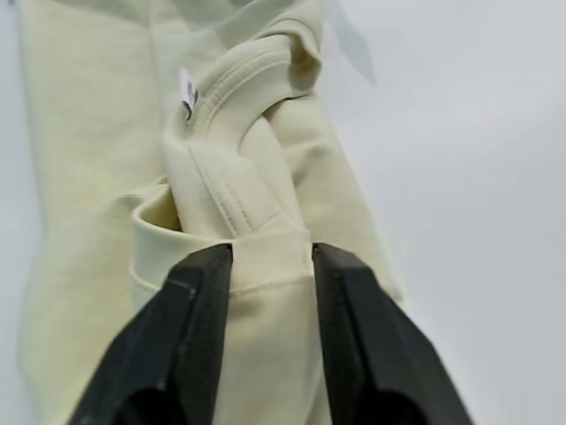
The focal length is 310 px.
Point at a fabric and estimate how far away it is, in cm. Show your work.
Location: (146, 186)
Endpoints: (45, 219), (366, 204)
Size in pixels = √((366 − 45)² + (219 − 204)²) = 321 px
Real size ≈ 14.0 cm
Distance from the camera = focal length × real size ÷ size in pixels = 310 × 14.0 ÷ 321 = 13.5 cm
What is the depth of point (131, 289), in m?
0.111
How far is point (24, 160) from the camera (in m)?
0.145
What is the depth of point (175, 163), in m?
0.125
